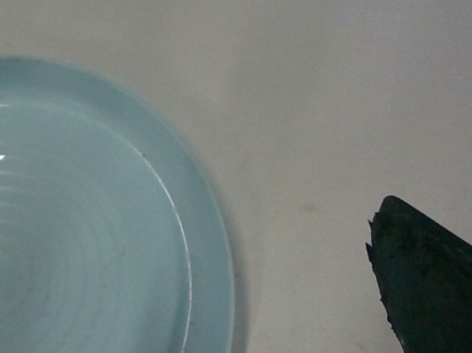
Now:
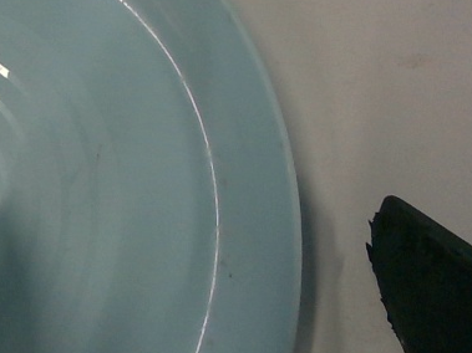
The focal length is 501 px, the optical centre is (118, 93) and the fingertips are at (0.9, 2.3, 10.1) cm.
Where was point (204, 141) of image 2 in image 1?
[185, 248]
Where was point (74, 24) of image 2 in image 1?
[111, 169]
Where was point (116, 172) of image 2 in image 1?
[132, 264]
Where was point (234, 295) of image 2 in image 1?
[197, 343]
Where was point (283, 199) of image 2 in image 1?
[226, 287]
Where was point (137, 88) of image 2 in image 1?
[147, 212]
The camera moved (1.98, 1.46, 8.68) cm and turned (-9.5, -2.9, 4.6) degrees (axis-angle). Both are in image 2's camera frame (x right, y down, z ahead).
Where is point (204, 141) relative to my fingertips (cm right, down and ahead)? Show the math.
Same point in image 1: (185, 248)
Lens distortion: small, but the parallax is too slight for a reliable depth
Depth ≈ 11.5 cm
Right of the camera = (x − centre x) × depth / focal length = (204 − 118) × 11.5 / 501 = 2.0 cm
Down from the camera = (y − centre y) × depth / focal length = (141 − 93) × 11.5 / 501 = 1.1 cm
Offset = (right, down, depth) − fingertips = (2.0, 1.1, 11.5) − (0.9, 2.3, 10.1) = (1.1, -1.2, 1.4) cm
Between the fingers? no
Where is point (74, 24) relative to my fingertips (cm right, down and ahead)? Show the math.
Same point in image 1: (111, 169)
Lens distortion: small
Without the rotation = (111, 169) rotated by (9.5, 2.9, -4.6) degrees = (139, 85)
Disparity in x = 139 − 74 = 65 px
Pixels from centre = 139 − 118 = 21 px
Depth = (focal length × move right − pixels from centre × move ahead) / disparity = (501 × 1.98 − 21 × 8.68) / 65 = (991.98 − 182.28) / 65 = 809.7 / 65 = 12.5 cm
Right of the camera = (x − centre x) × depth / focal length = (74 − 118) × 12.5 / 501 = -1.1 cm
Down from the camera = (y − centre y) × depth / focal length = (24 − 93) × 12.5 / 501 = -1.7 cm
Offset = (right, down, depth) − fingertips = (-1.1, -1.7, 12.5) − (0.9, 2.3, 10.1) = (-2.0, -4.0, 2.4) cm
Between the fingers? no
